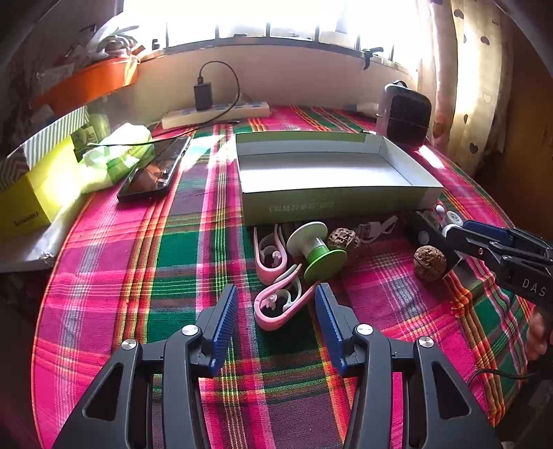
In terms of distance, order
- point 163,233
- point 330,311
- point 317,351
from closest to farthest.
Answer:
point 330,311
point 317,351
point 163,233

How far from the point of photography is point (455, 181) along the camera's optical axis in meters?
0.300

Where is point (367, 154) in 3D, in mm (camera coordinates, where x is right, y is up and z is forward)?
(152, 134, 313)

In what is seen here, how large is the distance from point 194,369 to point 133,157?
0.320m

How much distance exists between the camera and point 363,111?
19.93 inches

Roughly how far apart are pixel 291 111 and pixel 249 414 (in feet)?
1.949

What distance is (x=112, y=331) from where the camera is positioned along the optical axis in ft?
0.360

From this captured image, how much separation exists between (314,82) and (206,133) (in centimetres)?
37.8

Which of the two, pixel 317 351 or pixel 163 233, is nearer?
pixel 317 351

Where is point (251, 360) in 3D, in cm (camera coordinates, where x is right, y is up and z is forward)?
(-1.5, -7.5, 11.2)

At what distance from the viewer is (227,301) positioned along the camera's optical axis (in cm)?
10.0

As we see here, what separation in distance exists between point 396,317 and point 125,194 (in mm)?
299

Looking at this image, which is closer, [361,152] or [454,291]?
[454,291]

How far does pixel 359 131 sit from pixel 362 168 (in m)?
0.210

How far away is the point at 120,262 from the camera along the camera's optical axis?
15.3 centimetres

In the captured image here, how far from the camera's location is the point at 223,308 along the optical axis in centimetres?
9.3

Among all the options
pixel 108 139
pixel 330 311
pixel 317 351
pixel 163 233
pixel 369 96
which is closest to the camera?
pixel 330 311

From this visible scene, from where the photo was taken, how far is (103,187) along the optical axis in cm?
22.5

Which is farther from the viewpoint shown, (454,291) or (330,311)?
(454,291)

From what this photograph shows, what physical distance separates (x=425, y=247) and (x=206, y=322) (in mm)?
169

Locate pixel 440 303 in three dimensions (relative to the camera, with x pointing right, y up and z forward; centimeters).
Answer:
(13.9, -5.8, 13.4)

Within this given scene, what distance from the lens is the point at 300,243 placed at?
0.149 meters

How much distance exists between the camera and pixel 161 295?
0.449ft
